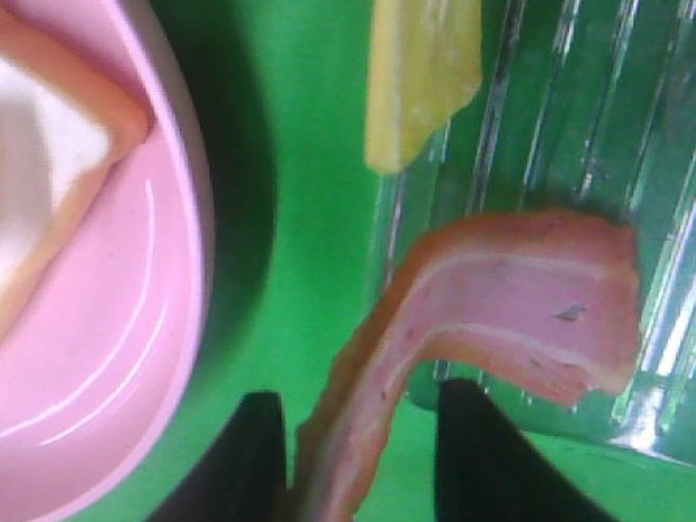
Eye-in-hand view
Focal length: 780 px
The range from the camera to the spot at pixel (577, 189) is 7in.
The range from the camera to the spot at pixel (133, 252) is 8in.
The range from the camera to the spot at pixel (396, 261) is 8in.
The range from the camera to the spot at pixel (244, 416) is 4in.
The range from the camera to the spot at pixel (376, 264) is 8in.
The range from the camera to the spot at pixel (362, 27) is 7in.
